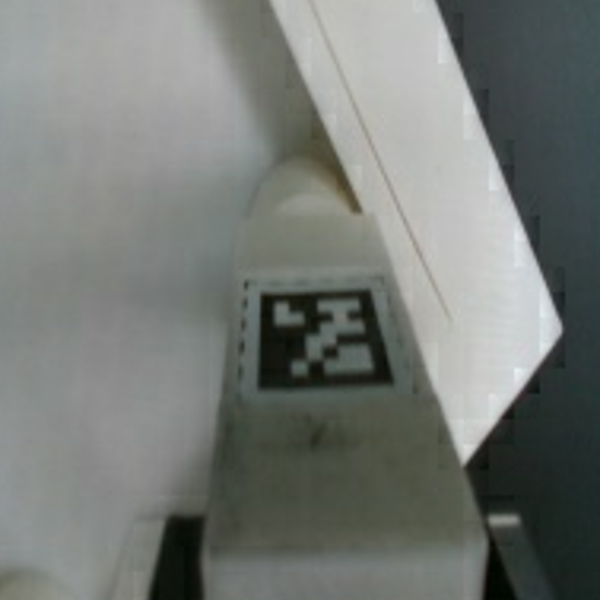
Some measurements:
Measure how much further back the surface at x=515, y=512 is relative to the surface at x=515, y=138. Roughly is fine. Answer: That's about 1 inch.
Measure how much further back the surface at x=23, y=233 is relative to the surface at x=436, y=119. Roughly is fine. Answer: That's about 1 inch.
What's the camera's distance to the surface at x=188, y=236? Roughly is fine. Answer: Roughly 6 inches from the viewpoint.
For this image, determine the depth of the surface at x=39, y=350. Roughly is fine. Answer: It's 6 inches away.
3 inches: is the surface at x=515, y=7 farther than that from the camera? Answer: yes
